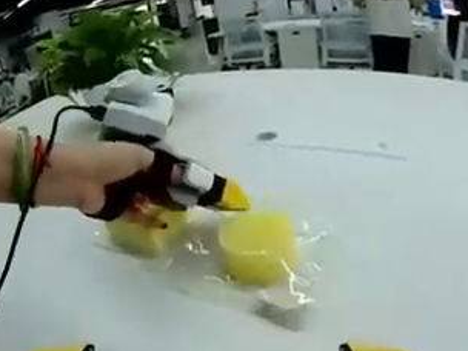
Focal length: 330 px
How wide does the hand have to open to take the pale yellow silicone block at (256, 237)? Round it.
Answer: Approximately 7 cm
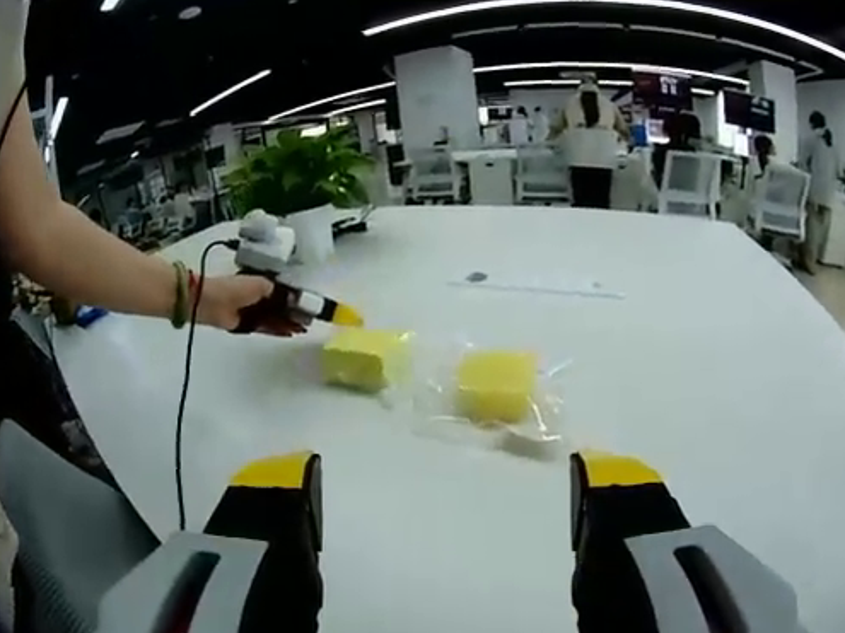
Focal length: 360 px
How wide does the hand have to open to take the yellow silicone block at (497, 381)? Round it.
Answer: Approximately 7 cm
